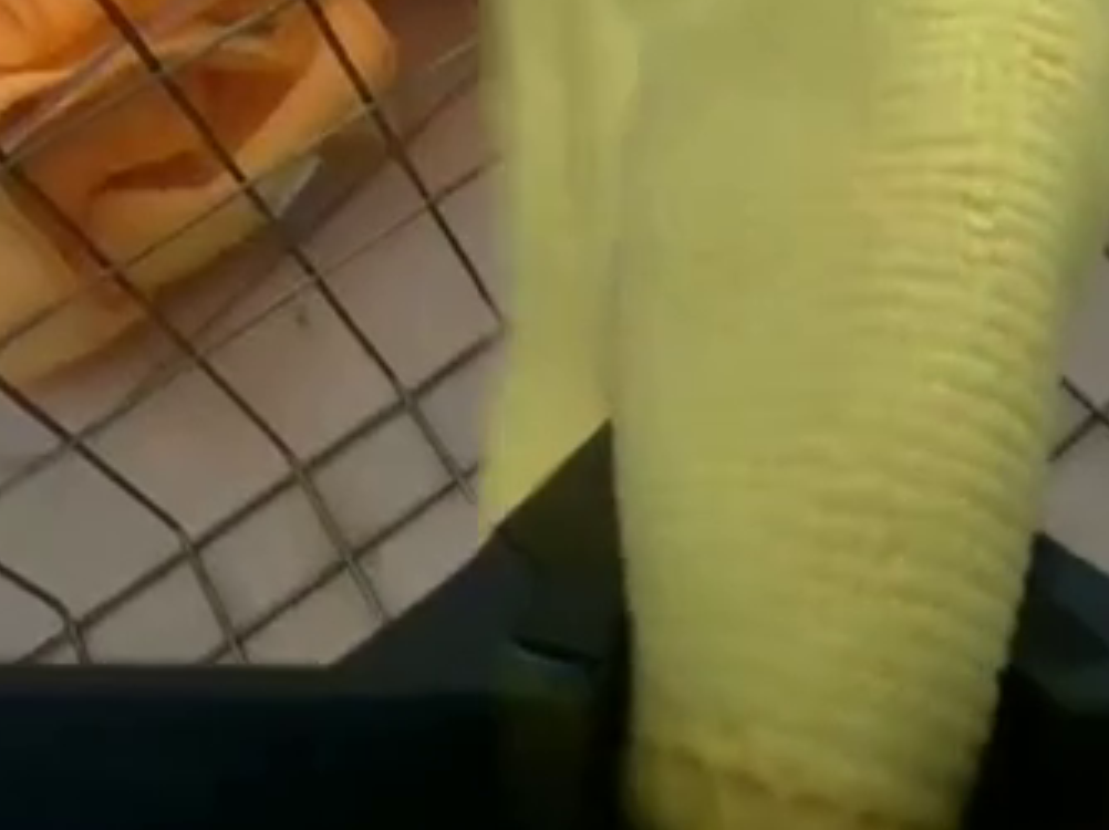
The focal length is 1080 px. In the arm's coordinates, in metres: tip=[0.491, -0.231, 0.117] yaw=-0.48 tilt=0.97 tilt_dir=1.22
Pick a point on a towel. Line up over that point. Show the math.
Towel: pixel (854, 224)
Where the gripper would land: (750, 440)
Offset right in the image ~ 0.012 m
Offset up in the image ~ -0.005 m (as if seen from straight overhead; perspective puts the point's pixel above the landing spot)
Image right, in the arm's axes = (cos(yaw), sin(yaw)) = (cos(-0.48), sin(-0.48)) = (0.887, -0.462)
Image up, in the arm's axes = (-sin(yaw), cos(yaw)) = (0.462, 0.887)
Move = offset right * image right + offset up * image up = 0.012 * (0.887, -0.462) + (-0.005) * (0.462, 0.887) = (0.008, -0.010) m
Goal = tip + move = (0.491, -0.231) + (0.008, -0.010) = (0.499, -0.241) m
Length of the move = sqrt(0.008**2 + (-0.010)**2) = 0.013 m
Lined up before the move (within 0.02 m)? 0.013 < 0.02, so yes
